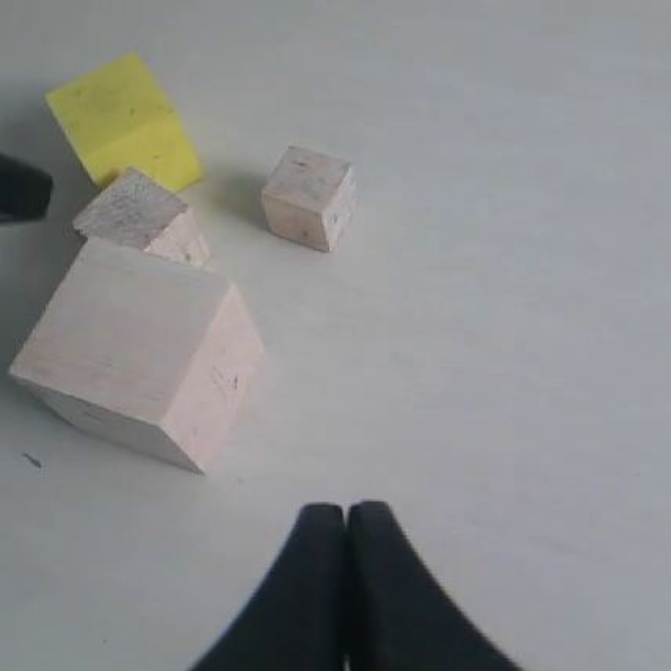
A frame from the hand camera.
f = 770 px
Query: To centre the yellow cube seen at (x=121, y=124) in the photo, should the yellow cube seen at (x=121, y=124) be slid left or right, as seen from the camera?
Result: right
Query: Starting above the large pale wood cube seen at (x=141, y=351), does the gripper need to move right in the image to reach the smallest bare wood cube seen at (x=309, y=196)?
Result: yes
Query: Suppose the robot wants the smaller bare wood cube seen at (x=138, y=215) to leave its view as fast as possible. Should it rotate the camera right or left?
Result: right
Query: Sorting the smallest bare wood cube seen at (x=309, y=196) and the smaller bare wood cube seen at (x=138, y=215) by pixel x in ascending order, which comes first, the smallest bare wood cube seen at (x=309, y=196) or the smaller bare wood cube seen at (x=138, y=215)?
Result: the smaller bare wood cube
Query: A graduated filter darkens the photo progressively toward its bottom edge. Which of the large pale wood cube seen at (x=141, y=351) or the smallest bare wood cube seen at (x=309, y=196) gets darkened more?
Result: the large pale wood cube
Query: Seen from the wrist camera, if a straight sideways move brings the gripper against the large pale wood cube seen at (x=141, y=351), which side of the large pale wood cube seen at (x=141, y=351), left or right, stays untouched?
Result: left
